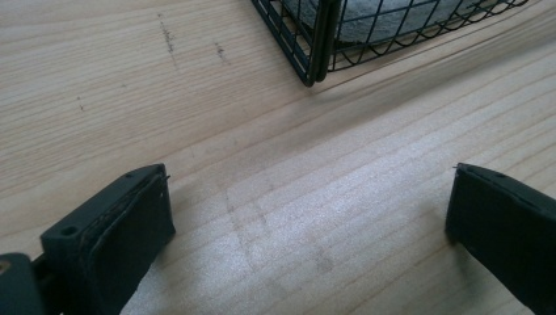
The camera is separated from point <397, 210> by 0.10 metres.
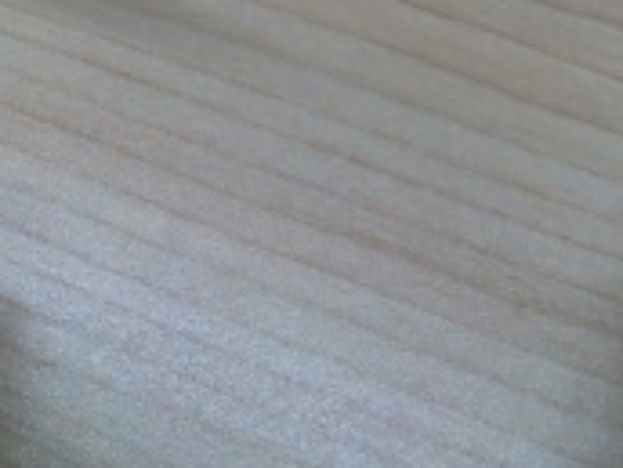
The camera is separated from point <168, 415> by 0.10 metres.
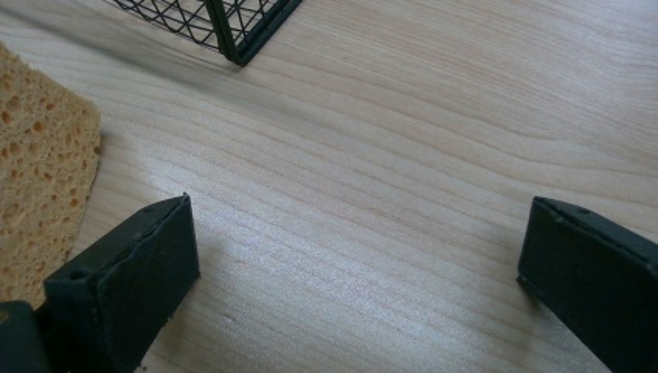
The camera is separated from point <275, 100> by 0.12 metres.
